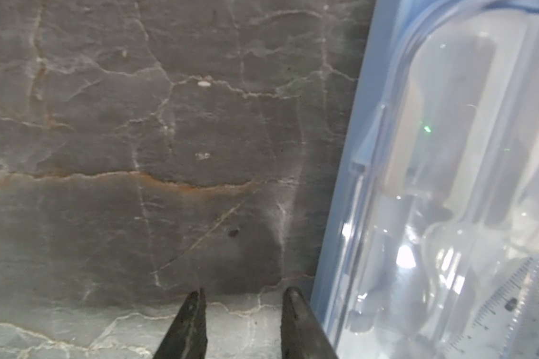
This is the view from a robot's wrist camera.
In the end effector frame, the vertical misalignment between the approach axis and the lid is 1 centimetre up.
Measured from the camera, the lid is 10 centimetres away.
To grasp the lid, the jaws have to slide right.
